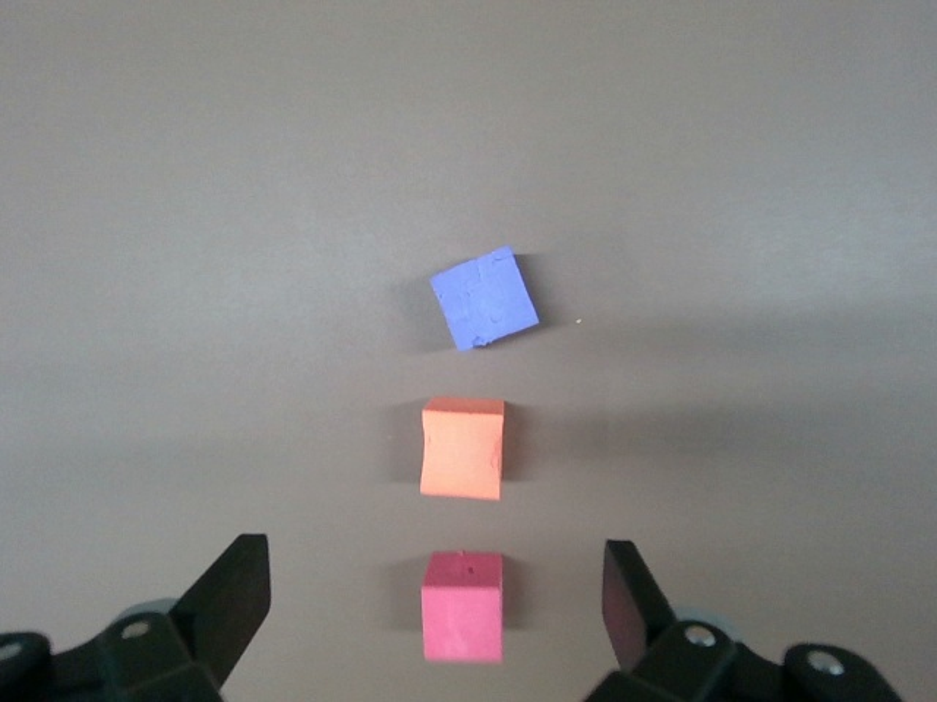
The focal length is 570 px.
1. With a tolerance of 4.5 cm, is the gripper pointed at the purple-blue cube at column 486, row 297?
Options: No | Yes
No
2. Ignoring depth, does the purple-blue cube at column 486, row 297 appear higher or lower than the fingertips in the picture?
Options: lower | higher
higher
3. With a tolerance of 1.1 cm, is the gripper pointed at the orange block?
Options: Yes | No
No
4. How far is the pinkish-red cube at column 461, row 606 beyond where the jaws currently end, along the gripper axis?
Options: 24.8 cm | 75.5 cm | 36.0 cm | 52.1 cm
24.8 cm
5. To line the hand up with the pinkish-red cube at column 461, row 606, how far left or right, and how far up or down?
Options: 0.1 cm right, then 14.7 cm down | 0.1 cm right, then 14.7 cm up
0.1 cm right, then 14.7 cm down
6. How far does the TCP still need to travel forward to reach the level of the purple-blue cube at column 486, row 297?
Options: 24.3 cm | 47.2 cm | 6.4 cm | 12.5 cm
24.3 cm
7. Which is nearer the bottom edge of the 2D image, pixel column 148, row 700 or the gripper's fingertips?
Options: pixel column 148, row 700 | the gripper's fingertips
pixel column 148, row 700
